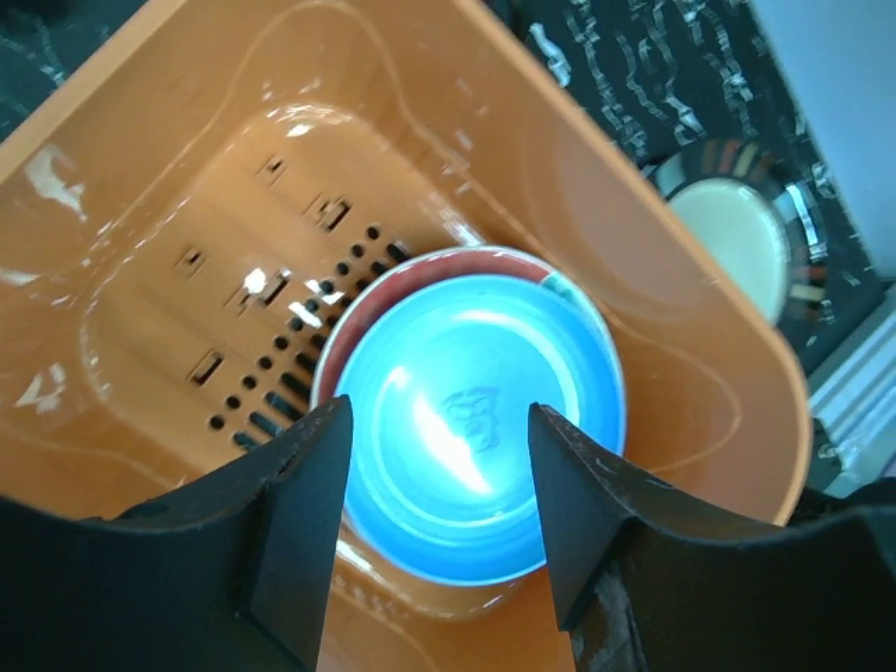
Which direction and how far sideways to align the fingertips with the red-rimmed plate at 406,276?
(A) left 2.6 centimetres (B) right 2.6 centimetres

(A) left 2.6 centimetres

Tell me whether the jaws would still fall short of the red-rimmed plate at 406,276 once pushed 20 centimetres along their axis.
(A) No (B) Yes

(A) No

